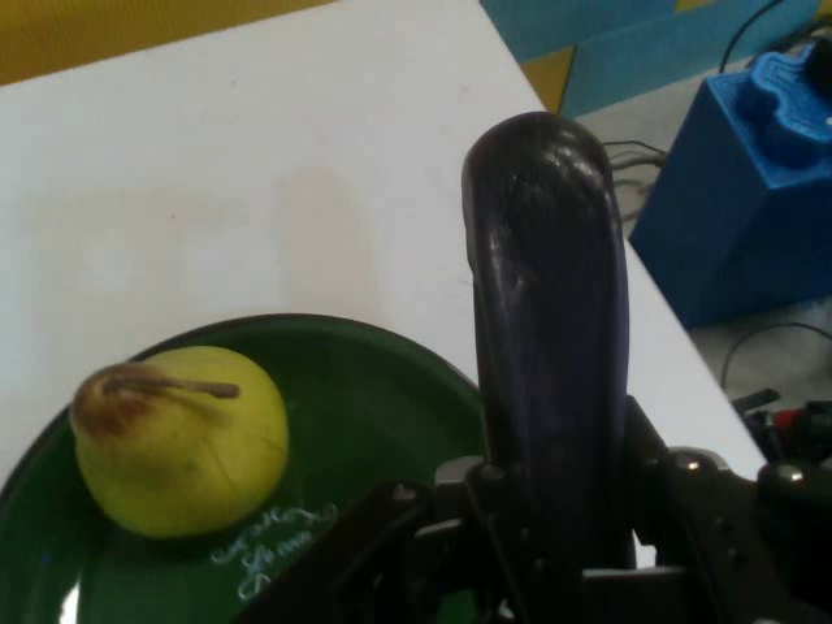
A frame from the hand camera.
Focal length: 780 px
For the pear at <183, 436>, the width is 78 millimetres.
Checking the pear at <183, 436> against the green plate at <378, 404>, the one with less depth is the pear.
